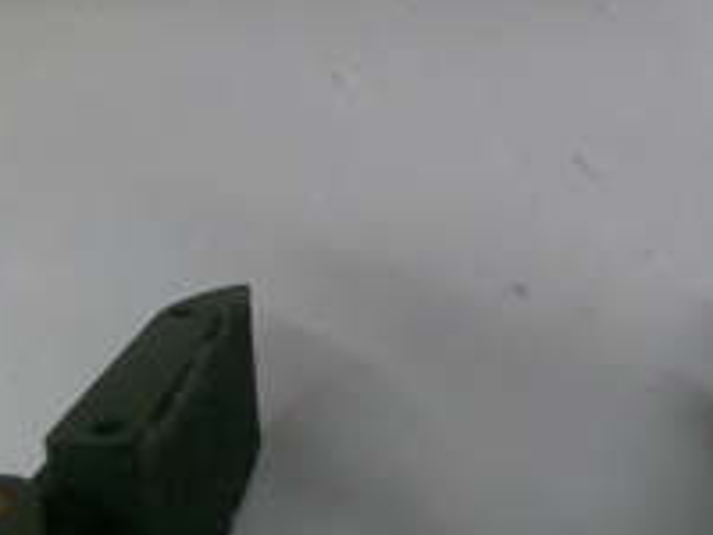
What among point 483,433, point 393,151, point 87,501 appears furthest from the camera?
point 393,151

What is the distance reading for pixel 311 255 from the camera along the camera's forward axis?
0.108 m

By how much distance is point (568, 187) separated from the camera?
124mm

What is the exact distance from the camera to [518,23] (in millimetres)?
145

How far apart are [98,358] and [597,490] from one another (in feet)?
0.219

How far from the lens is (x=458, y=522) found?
9.8cm

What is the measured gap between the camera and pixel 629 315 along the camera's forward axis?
111 mm

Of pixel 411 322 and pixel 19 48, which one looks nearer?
pixel 411 322

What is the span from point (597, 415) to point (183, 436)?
6.0 centimetres

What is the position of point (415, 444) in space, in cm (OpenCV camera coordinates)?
(0.8, 2.4, 10.4)

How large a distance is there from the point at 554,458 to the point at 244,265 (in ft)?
0.162

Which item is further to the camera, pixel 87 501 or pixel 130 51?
pixel 130 51

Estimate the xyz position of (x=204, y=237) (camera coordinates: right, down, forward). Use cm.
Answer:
(-2.1, -0.4, 11.1)

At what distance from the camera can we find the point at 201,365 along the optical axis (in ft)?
0.247

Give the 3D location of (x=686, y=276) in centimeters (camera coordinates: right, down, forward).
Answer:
(4.9, 0.1, 11.2)

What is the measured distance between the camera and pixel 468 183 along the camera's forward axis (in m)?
0.125

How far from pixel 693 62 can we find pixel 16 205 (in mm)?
117

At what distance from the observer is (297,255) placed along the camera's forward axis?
10.8cm

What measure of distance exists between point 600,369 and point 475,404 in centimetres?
1.9

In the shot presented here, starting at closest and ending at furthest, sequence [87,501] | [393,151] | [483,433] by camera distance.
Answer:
1. [87,501]
2. [483,433]
3. [393,151]

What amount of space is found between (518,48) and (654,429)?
7.5 cm

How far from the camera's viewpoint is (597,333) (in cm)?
11.1
